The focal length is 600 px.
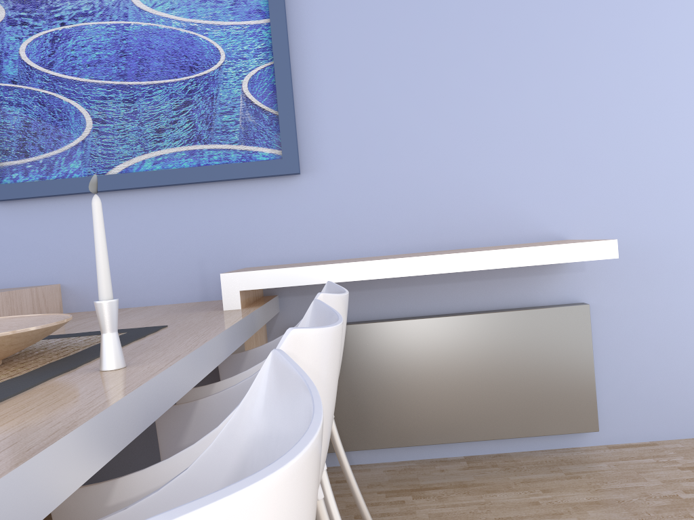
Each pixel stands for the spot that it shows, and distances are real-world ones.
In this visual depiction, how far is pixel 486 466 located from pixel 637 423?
656 millimetres

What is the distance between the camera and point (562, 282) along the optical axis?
2.41m

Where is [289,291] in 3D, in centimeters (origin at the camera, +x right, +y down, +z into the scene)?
(-23, 13, 243)

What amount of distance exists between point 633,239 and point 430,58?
1.09 metres

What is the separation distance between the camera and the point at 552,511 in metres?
1.90

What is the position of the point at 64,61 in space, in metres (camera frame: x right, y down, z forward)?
(-1.11, -0.78, 2.35)

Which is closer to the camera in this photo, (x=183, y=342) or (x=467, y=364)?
(x=183, y=342)

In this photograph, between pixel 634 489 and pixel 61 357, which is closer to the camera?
pixel 61 357

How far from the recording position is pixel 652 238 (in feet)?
7.86

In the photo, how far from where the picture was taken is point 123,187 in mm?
2361

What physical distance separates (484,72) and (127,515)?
2144mm

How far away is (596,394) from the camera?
7.68 ft

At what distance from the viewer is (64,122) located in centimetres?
236

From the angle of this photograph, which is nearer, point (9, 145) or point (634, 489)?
point (634, 489)

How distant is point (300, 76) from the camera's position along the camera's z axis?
241cm

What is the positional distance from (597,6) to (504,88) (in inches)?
19.0

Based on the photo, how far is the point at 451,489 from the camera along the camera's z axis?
2.13 meters

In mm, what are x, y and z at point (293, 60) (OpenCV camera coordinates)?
(-216, -799, 2405)

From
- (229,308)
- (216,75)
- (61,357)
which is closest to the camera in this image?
(61,357)

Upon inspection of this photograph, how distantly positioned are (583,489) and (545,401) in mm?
383

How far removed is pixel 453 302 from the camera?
2421 millimetres

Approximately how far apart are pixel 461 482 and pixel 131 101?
1.92m

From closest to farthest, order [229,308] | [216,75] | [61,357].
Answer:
1. [61,357]
2. [229,308]
3. [216,75]
